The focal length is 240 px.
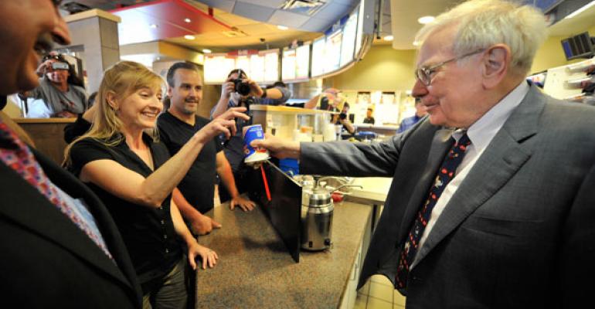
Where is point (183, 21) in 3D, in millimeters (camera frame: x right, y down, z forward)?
(-1877, -2195, 4000)

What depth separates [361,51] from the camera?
285cm

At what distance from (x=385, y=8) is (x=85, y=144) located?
4.16m

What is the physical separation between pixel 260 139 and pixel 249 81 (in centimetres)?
78

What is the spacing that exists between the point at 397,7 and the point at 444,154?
9.15 ft

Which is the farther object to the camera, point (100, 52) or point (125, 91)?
point (100, 52)

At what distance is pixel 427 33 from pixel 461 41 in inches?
6.0

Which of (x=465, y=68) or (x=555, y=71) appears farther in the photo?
(x=555, y=71)

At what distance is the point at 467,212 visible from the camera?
0.76 metres

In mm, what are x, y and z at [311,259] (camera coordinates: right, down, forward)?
(66, 487, 1121)

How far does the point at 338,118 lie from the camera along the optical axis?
203 inches

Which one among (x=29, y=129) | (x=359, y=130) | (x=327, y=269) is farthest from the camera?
(x=359, y=130)

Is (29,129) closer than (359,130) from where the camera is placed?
Yes

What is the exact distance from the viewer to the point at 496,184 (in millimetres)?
735

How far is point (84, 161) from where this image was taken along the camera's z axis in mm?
1008

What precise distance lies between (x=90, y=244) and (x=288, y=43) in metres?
6.56

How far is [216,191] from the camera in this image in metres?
2.90

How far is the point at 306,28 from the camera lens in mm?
4691

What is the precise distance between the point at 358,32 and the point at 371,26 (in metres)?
0.18

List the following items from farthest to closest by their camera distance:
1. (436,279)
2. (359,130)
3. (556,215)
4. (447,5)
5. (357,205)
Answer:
(359,130), (447,5), (357,205), (436,279), (556,215)

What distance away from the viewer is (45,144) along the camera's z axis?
2.47 m

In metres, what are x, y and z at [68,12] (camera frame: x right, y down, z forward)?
(-3.80, -2.35, 4.02)

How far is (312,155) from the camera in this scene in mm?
1337
